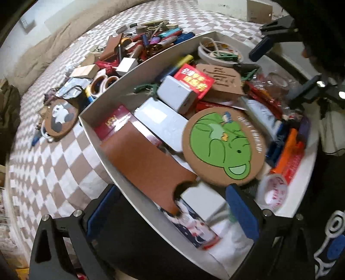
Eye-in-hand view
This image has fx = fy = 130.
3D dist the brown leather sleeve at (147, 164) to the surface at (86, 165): 4.4 in
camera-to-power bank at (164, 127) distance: 6.3 in
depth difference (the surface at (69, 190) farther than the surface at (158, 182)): 1.4 in
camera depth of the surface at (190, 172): 5.0 in
